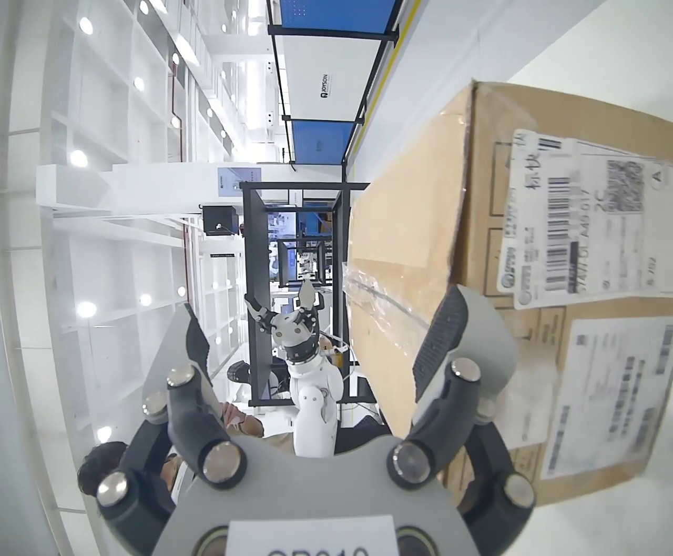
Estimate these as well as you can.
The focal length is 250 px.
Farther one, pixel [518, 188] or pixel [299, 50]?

pixel [299, 50]

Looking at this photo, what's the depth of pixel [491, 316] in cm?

about 8.5 centimeters

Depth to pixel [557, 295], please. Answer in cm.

about 12.2 centimeters

